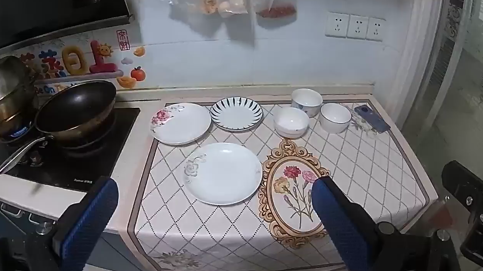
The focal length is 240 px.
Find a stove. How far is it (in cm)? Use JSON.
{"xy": [66, 152], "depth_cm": 69.8}
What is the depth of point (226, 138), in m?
0.740
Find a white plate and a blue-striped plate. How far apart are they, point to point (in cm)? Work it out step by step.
White plate: at (222, 173), depth ≈ 62.9 cm
Blue-striped plate: at (238, 114), depth ≈ 82.9 cm
Offset across the image ≈ 16.9 cm
Depth offset = 82.9 - 62.9 = 20.0 cm
Total distance = sqrt(offset across the image^2 + depth offset^2) = sqrt(16.9^2 + 20.0^2) = 26.2 cm
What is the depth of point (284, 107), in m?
0.780
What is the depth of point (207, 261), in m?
0.564
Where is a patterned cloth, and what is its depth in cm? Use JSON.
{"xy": [366, 167], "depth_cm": 58.5}
